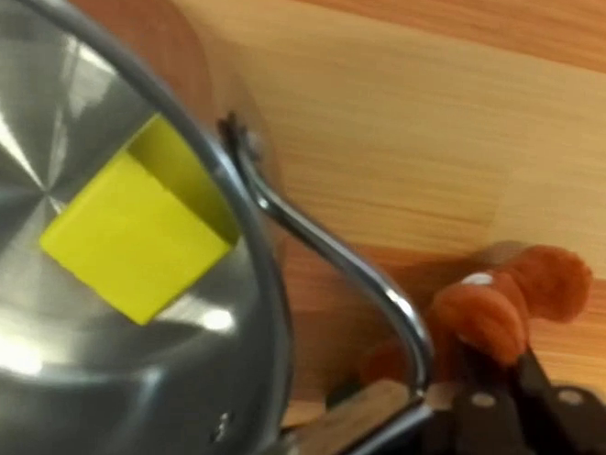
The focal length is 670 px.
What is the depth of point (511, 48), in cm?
16.9
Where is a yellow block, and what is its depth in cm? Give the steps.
Pixel: (137, 238)
Edge pixels: (95, 176), (198, 279)
Size in pixels = sqrt((198 - 95)^2 + (279 - 176)^2) = 146 px
Real size ≈ 3.2 cm
Distance from the camera = focal length * real size / size in pixels = 670 * 3.2 / 146 = 14.7 cm
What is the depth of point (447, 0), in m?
0.161
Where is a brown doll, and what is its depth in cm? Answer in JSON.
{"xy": [485, 322], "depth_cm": 15.4}
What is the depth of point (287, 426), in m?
0.227
